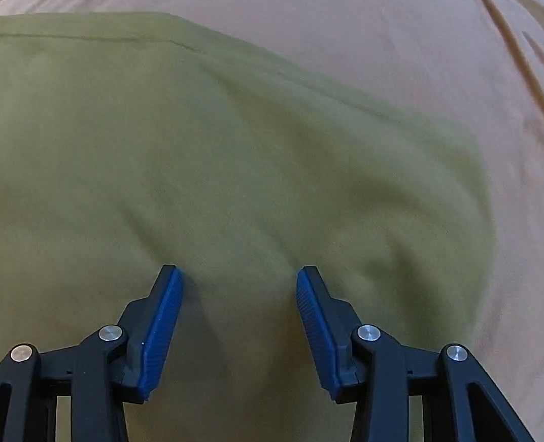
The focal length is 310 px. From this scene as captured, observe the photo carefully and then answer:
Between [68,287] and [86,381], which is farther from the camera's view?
[68,287]

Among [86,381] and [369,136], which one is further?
[369,136]

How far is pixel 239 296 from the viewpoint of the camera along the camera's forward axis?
0.13 metres

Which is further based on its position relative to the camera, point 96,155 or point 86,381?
point 96,155

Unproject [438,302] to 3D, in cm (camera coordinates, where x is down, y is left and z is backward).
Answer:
(4.1, -8.3, -13.9)

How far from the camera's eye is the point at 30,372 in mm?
57

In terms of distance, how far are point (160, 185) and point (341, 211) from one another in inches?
3.26

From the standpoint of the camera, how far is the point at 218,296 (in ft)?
0.44

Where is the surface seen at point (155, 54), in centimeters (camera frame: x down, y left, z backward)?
(-9.0, 6.1, -14.5)

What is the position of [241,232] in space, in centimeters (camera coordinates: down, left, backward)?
(0.5, 1.3, -13.7)

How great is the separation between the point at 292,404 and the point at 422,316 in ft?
0.24

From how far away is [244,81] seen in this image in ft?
0.48

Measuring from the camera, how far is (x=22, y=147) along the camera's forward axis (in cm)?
12.8

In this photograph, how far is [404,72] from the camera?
0.534 ft

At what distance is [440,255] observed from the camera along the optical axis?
14.2 centimetres

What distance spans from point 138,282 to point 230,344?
0.05 m

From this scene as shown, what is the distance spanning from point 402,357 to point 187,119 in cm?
13.1

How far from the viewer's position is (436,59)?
168 mm

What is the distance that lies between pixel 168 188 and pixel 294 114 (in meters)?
0.07

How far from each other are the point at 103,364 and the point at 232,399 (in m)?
0.08

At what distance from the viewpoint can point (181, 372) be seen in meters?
0.13
